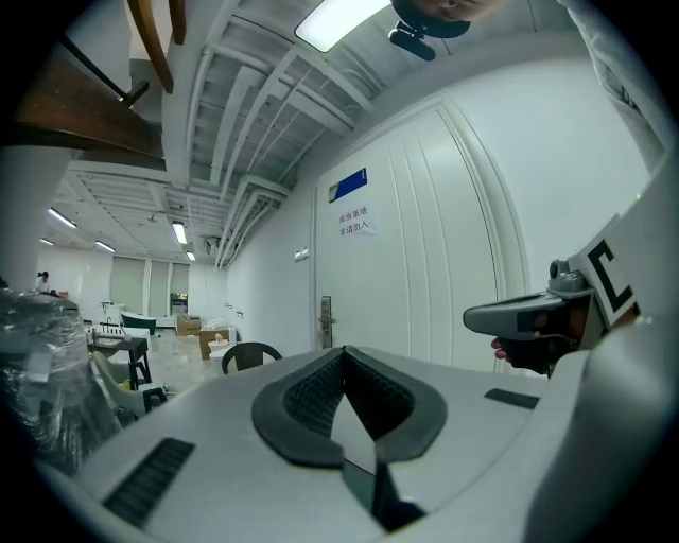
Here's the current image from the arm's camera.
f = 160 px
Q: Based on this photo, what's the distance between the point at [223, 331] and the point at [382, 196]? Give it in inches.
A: 154 inches
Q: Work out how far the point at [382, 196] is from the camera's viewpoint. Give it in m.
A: 0.75 metres
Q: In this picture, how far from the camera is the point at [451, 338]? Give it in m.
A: 0.49 metres
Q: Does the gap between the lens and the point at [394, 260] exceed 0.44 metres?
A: yes
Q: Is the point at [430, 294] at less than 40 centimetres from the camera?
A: no
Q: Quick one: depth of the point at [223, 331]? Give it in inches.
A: 114 inches
